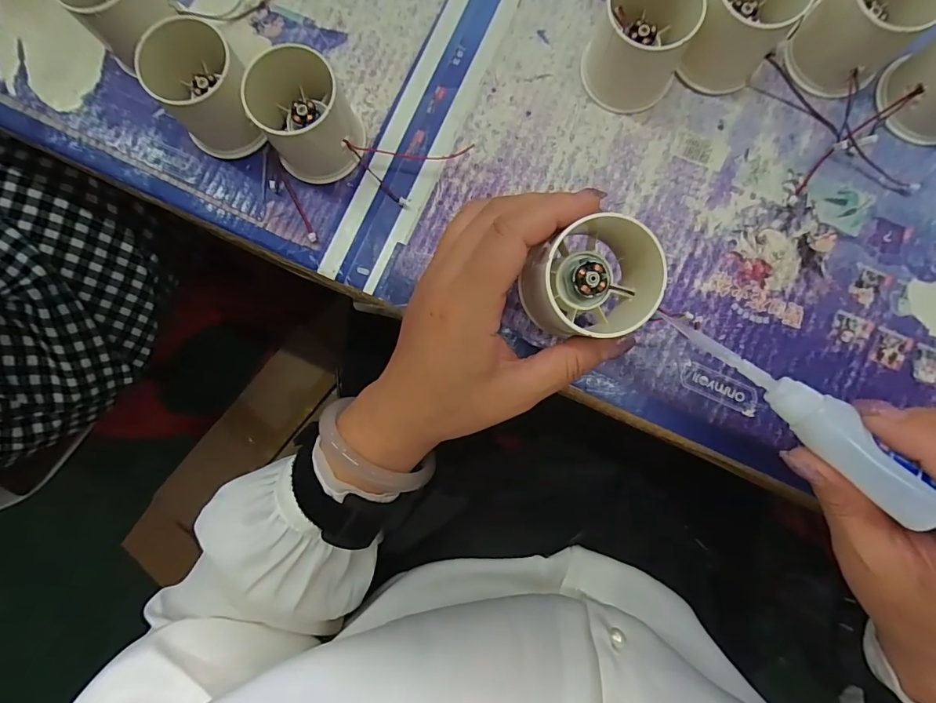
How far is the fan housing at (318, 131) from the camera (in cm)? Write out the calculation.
Edge pixels: (262, 53), (349, 174)
Real size ≈ 8.5 cm
Size in the image = √((349 − 262)² + (174 − 53)²) = 149 px
Focal length ≈ 440 px
Depth = focal length × real size ÷ size in the image = 440 × 8.5 ÷ 149 = 25.1 cm
